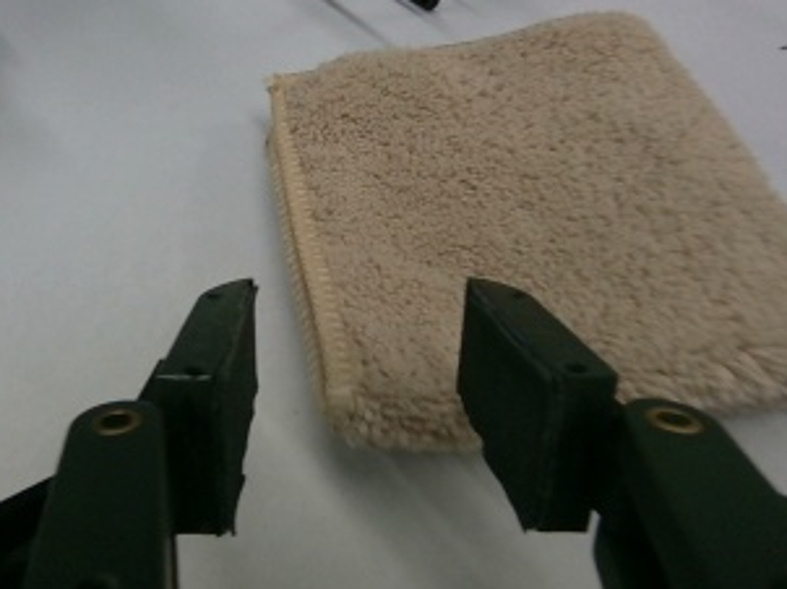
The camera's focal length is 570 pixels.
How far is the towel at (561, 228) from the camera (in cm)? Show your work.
Actual size ≈ 13.0 cm
Opposite edges: (289, 267), (777, 198)
Apparent size = √((777 − 289)² + (267 − 198)²) = 493 px
Distance = focal length × actual size ÷ apparent size = 570 × 13.0 ÷ 493 = 15.0 cm
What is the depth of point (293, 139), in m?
0.175
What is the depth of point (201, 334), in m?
0.085
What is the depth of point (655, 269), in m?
0.133
